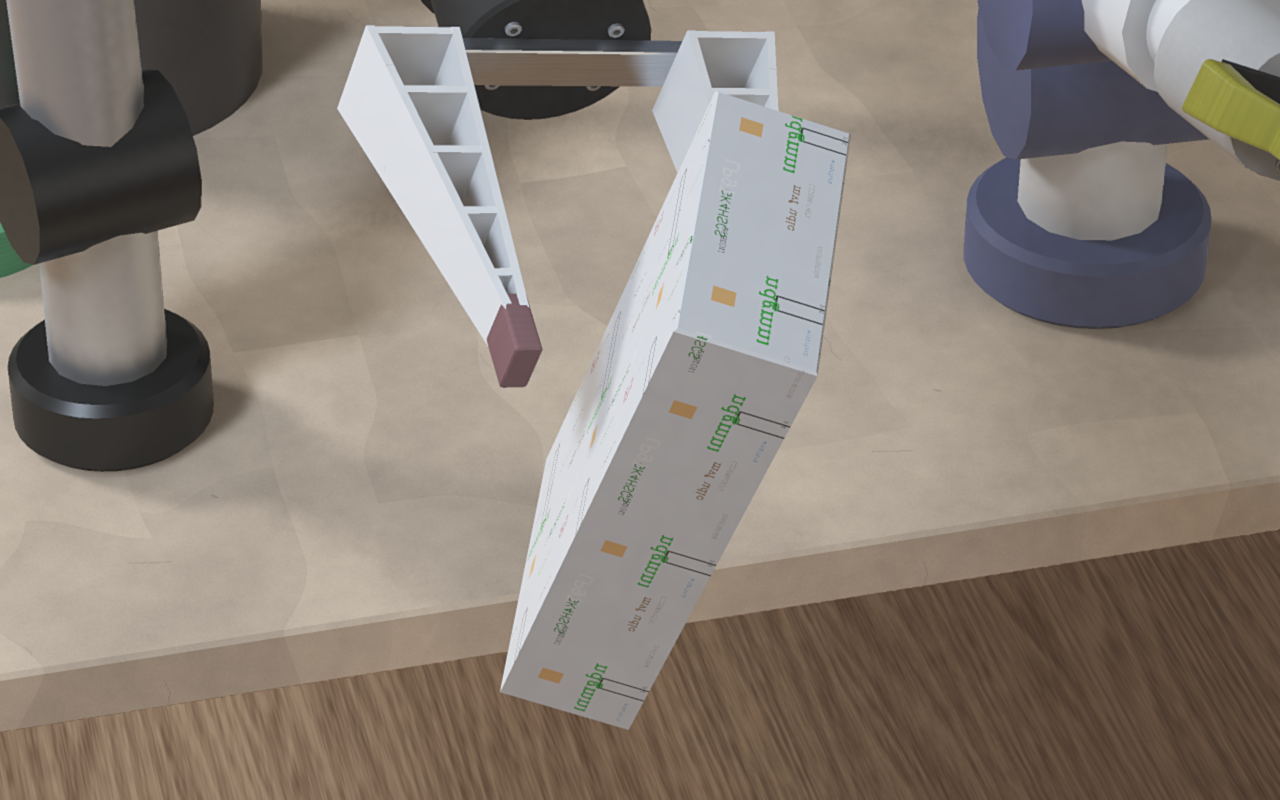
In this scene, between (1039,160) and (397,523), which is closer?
(397,523)

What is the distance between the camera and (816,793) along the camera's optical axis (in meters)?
2.341

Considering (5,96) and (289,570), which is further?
(5,96)

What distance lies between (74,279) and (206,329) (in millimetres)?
134

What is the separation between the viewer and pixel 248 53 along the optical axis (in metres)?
1.816

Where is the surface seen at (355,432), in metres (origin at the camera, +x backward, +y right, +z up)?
(-1.602, -0.123, -0.014)

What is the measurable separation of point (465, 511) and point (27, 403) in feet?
0.631

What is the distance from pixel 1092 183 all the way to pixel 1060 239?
3.2 cm

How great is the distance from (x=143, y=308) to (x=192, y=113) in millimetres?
256

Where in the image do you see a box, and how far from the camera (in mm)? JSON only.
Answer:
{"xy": [679, 409], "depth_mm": 995}

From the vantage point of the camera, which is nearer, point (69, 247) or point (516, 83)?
point (516, 83)

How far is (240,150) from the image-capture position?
5.871 ft

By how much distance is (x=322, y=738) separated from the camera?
2.381 metres

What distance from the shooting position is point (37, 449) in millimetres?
1579

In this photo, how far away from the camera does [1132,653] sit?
2.456 meters

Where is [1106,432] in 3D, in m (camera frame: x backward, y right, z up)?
(-1.606, 0.203, -0.014)

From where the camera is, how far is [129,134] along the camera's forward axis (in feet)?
4.950

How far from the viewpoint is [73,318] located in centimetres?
155.0
